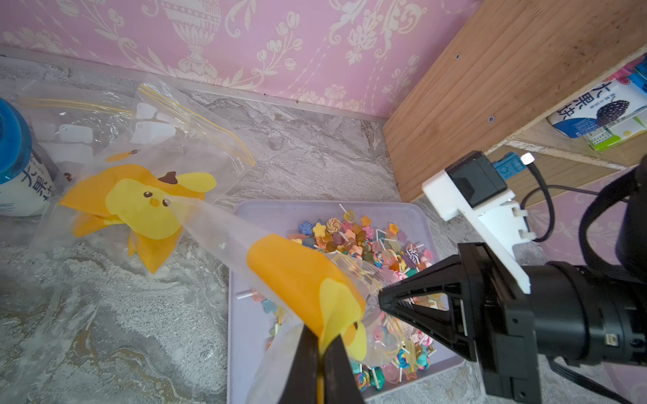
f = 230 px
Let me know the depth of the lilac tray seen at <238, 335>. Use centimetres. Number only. 28.2
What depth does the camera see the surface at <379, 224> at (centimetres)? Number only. 43.5
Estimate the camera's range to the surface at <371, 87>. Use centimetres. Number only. 52.4
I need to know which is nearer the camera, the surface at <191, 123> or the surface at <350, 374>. surface at <350, 374>
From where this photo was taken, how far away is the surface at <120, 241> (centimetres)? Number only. 28.2
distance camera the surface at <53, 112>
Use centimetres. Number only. 25.8
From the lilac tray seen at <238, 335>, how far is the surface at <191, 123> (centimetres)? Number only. 26.4
